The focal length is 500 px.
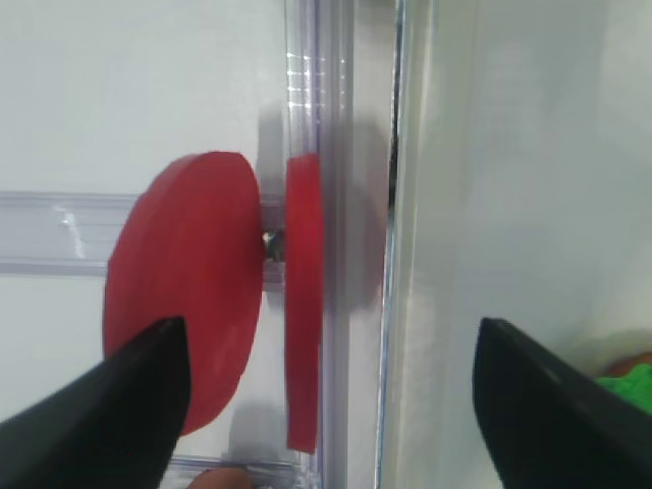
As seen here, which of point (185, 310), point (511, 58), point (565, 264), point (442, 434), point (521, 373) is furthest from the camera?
point (442, 434)

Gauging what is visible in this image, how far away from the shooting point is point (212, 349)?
13.2cm

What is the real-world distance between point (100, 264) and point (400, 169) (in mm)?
128

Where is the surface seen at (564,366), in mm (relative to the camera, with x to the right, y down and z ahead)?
(44, 27, 93)

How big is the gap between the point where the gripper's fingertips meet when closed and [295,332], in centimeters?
1.4

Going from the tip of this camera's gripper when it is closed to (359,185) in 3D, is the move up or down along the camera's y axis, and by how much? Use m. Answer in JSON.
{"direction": "up", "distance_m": 0.041}

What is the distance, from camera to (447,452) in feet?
0.715

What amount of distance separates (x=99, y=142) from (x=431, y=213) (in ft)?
0.416

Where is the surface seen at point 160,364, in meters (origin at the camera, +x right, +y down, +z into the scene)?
(-0.034, 0.029, 0.102)

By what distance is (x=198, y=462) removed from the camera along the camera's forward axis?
0.773 feet

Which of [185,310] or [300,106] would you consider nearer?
[185,310]

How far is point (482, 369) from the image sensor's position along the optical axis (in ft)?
0.367

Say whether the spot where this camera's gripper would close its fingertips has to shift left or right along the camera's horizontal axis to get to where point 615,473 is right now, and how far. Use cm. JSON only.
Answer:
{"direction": "right", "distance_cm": 3.6}

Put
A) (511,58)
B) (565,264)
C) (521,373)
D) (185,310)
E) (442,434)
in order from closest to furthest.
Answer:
(521,373), (185,310), (511,58), (565,264), (442,434)

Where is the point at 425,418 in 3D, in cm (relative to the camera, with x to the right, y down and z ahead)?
(4.2, 8.3, 21.3)

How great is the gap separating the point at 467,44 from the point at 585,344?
0.399 ft

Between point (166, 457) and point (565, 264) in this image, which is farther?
point (565, 264)

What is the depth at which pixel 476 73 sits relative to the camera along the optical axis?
166 mm

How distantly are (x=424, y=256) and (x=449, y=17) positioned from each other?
0.273 feet

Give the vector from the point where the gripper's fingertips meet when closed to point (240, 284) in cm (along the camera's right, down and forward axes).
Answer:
(-2.7, -0.9, 3.2)

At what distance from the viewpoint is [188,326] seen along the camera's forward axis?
12.0 cm

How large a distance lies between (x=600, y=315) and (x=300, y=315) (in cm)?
13.5

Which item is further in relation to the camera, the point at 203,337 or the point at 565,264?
the point at 565,264

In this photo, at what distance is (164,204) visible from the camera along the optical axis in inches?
4.63

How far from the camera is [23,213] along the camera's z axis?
20.2 cm

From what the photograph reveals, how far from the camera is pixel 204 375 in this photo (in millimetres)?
129

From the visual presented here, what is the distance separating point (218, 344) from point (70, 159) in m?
0.106
